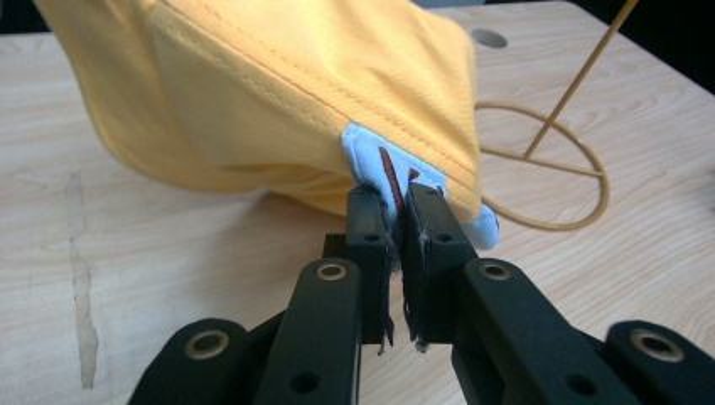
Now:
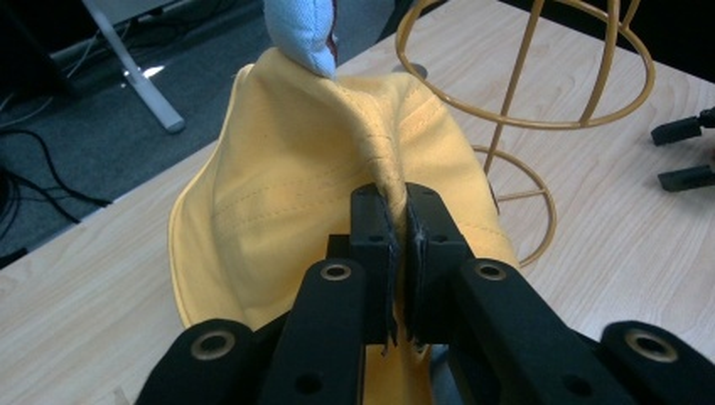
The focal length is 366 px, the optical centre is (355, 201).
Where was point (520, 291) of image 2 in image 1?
on the gripper
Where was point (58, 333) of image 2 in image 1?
[41, 105]
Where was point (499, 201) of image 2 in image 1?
[550, 167]
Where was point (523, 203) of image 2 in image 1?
[575, 178]
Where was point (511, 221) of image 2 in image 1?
[558, 188]
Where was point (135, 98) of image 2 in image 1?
hidden
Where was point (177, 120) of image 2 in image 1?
hidden
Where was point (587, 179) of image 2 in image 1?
[649, 183]
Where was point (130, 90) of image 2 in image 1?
hidden
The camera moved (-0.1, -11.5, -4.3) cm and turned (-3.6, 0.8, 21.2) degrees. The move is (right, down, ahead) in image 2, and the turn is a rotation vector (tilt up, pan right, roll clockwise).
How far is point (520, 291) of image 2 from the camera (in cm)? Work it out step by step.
In image 1: it moves with the camera, so can't triangulate
Depth by eye ~ 6.6 cm
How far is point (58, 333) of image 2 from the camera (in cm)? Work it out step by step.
In image 1: (41, 105)
Lens distortion: small
Corrected for the turn = (41, 105) rotated by (3.6, -0.8, -21.2) degrees = (11, 204)
Shift in y = 204 - 333 = -129 px
Pixels from centre = 204 - 201 = 3 px
Depth = (focal length * move down - pixels from centre * move ahead) / shift = (366 * (-11.5) - 3 * (-4.3)) / (-129) = (-4209 - (-12.9)) / (-129) = -4196.1 / (-129) = 32.5 cm
